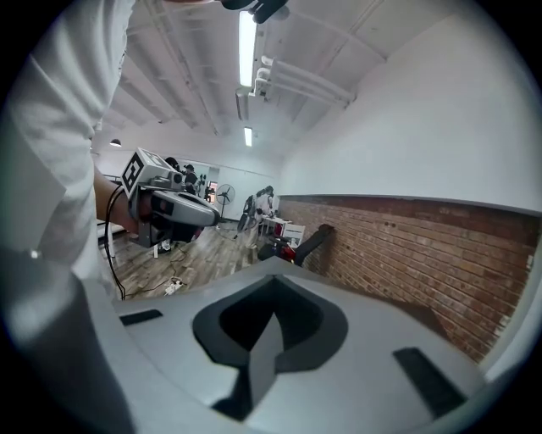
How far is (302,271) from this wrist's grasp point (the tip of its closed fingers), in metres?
0.80

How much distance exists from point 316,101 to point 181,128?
17.509 ft

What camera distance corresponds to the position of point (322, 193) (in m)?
1.82

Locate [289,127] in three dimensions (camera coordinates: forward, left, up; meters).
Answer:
(2.882, -0.378, 2.167)

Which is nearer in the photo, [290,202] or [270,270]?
[270,270]

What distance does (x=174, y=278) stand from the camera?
1258mm

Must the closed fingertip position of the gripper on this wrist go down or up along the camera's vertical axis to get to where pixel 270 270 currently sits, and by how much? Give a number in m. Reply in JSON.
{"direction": "down", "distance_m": 0.301}

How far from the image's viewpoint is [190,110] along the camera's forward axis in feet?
9.97

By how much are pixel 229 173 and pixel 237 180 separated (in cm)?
43.5

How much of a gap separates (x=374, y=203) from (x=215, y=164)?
5.16 m

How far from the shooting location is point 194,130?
4.17 m

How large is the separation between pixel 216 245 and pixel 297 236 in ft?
5.68

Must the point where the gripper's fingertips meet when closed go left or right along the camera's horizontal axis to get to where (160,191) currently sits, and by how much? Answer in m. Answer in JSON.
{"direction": "left", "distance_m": 0.168}

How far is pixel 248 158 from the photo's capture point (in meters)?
4.75

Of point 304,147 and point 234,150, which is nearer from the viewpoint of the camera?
point 304,147

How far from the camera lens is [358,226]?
1.20 m

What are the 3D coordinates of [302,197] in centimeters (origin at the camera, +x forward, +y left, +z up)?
(283.9, -64.4, 36.5)

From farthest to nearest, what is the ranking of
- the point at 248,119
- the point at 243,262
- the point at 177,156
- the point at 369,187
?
the point at 177,156 → the point at 248,119 → the point at 243,262 → the point at 369,187

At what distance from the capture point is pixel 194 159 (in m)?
4.42

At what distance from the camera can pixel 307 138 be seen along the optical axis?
2.75 metres

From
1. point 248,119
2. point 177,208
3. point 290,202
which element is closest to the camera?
point 177,208

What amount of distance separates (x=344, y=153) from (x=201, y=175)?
4.98 metres

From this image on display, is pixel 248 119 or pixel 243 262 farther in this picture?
pixel 248 119

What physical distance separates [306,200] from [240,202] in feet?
10.07

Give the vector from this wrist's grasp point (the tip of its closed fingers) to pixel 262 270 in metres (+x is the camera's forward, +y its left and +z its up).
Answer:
(0.624, 0.061, -0.294)

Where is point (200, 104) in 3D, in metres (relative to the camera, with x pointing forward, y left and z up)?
(2.660, 2.083, 3.058)

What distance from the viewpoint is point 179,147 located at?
4196 mm
